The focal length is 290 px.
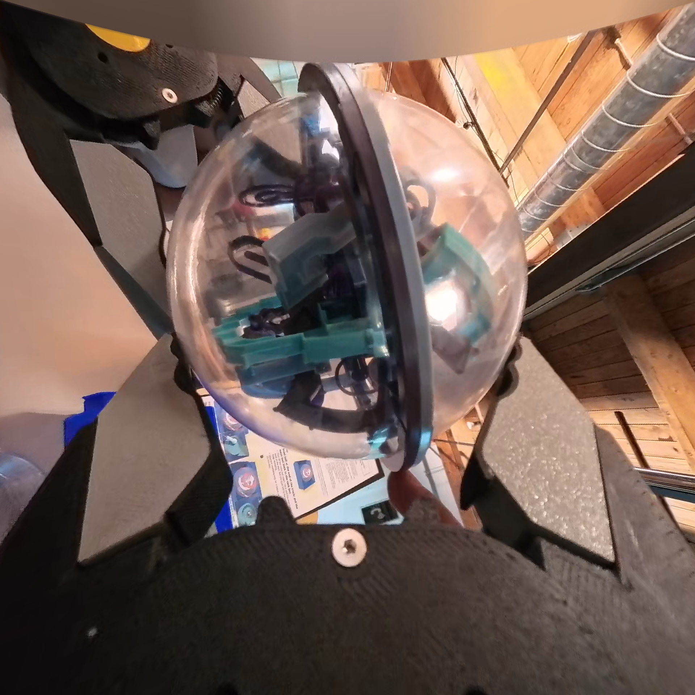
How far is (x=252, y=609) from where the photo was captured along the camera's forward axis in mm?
43

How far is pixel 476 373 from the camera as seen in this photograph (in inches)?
3.86

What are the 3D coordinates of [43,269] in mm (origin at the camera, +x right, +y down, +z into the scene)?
(-398, -102, 381)

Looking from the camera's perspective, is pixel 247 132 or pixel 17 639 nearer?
pixel 17 639

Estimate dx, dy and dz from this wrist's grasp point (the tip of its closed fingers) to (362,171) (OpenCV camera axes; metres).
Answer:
(0.004, -0.029, -0.081)

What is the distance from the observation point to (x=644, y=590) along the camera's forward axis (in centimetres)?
4.9

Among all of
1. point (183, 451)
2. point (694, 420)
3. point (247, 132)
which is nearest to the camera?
point (183, 451)

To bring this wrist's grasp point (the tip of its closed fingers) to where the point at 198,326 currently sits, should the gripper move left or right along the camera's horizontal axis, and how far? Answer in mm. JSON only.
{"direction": "left", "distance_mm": 50}

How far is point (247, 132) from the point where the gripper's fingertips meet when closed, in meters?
0.087

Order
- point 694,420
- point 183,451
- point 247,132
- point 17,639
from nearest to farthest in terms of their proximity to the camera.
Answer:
point 17,639 → point 183,451 → point 247,132 → point 694,420

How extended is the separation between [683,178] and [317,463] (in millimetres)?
1629

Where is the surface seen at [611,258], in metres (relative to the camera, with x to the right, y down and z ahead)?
(1.648, -0.553, 1.822)

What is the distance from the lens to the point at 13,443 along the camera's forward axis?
294 millimetres

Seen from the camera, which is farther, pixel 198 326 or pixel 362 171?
pixel 198 326

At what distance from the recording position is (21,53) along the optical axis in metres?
0.105

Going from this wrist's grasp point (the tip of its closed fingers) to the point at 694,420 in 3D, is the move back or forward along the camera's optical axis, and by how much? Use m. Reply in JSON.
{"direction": "forward", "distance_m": 1.697}

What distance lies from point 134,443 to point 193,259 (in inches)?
2.31

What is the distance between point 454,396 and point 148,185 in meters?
0.155

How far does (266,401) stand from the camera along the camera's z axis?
0.324 ft

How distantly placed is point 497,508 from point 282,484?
2.033 feet

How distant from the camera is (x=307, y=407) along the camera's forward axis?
3.81 inches

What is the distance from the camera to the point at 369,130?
0.233ft

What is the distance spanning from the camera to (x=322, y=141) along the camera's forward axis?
88 millimetres

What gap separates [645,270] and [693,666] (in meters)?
2.941

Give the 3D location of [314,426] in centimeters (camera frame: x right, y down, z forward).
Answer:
(-1.1, 2.7, 9.8)

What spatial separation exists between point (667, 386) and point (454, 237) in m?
2.755

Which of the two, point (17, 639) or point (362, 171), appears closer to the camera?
point (17, 639)
